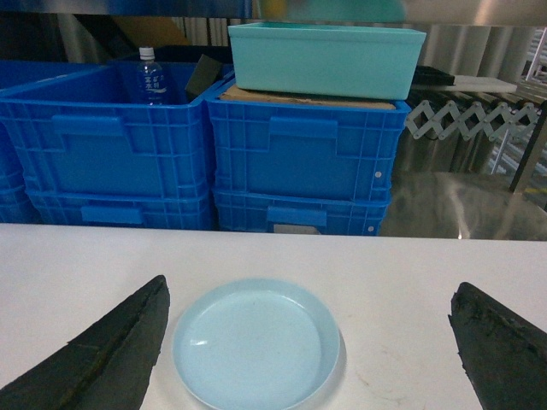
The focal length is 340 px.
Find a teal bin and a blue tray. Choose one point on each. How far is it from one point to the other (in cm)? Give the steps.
Teal bin: at (325, 58), depth: about 54.7 cm
Blue tray: at (257, 353), depth: about 37.5 cm
Offset in the image plane: about 41.3 cm
Depth offset = 54.7 - 37.5 = 17.2 cm
Distance = sqrt(offset in the image plane^2 + depth offset^2) = sqrt(41.3^2 + 17.2^2) = 44.7 cm
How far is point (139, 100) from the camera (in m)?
0.881
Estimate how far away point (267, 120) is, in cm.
53.0
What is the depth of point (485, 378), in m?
0.086
